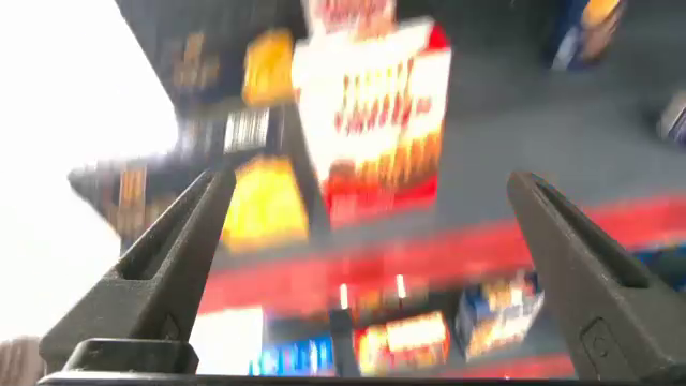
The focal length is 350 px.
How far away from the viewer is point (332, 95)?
0.672 ft

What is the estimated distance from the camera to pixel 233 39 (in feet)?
1.295

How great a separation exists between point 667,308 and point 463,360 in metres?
0.544

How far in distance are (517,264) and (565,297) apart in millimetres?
194

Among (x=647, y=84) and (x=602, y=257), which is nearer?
(x=602, y=257)

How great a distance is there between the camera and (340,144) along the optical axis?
0.229m

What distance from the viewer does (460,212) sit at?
28.4 centimetres

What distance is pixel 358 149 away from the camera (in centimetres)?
23.4

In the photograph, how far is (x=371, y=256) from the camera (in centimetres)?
26.1

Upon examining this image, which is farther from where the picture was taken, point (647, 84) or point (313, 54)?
point (647, 84)

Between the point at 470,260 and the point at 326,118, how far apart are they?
0.151m

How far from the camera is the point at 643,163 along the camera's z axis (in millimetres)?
305

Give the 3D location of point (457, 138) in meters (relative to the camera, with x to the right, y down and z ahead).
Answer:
(0.115, -0.059, 0.352)

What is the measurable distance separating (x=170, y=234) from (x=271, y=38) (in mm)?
363

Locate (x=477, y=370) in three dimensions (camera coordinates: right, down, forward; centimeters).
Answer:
(20.8, 26.7, 53.7)

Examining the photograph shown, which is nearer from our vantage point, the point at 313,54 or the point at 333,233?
the point at 313,54

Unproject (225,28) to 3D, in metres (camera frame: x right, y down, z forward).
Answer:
(-0.130, -0.187, 0.386)

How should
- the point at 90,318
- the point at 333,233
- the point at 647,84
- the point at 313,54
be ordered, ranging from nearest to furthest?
the point at 90,318 < the point at 313,54 < the point at 333,233 < the point at 647,84

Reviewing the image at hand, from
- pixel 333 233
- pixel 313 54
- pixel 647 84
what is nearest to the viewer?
pixel 313 54

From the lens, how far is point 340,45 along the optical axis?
21.2cm

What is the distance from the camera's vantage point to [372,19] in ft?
1.265

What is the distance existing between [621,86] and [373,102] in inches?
13.52

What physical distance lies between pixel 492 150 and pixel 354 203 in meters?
0.157
